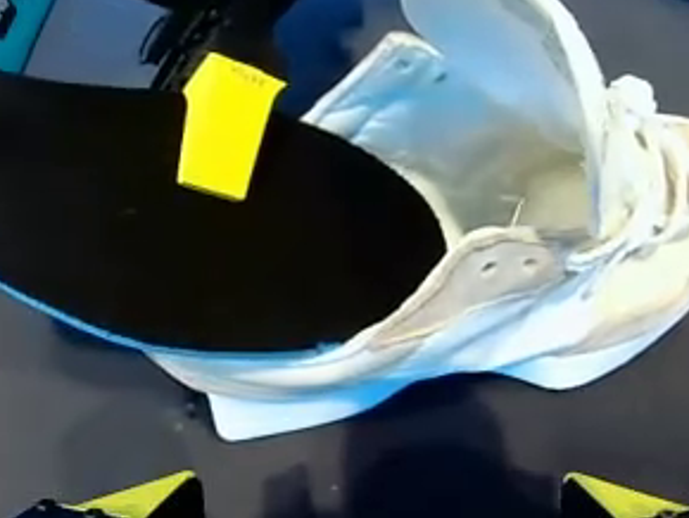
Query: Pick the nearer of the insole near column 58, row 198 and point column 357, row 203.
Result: the insole near column 58, row 198
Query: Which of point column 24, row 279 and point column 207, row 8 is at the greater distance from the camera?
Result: point column 207, row 8
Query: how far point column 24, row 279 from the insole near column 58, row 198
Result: roughly 22 mm
